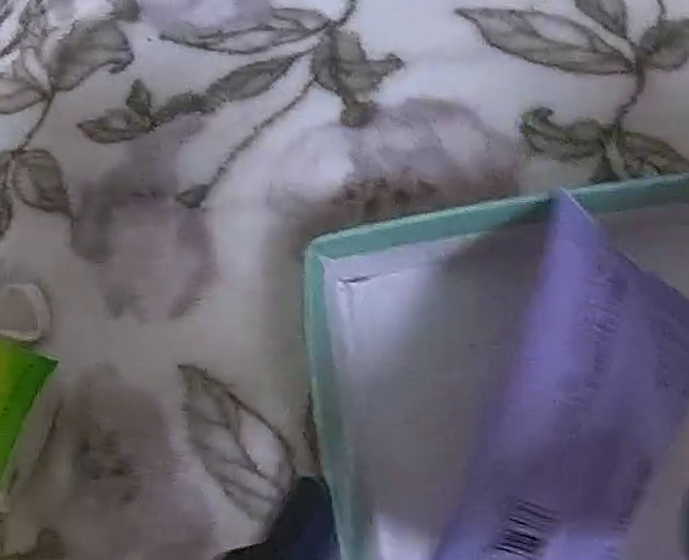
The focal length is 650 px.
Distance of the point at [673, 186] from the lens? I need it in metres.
approximately 0.150 metres
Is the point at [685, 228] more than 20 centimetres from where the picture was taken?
no
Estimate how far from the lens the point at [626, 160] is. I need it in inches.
approximately 7.1 inches
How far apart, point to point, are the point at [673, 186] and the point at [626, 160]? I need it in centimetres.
approximately 3.4 centimetres
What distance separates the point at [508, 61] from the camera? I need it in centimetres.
approximately 19.9 centimetres
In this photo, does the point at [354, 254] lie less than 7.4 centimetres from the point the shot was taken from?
no
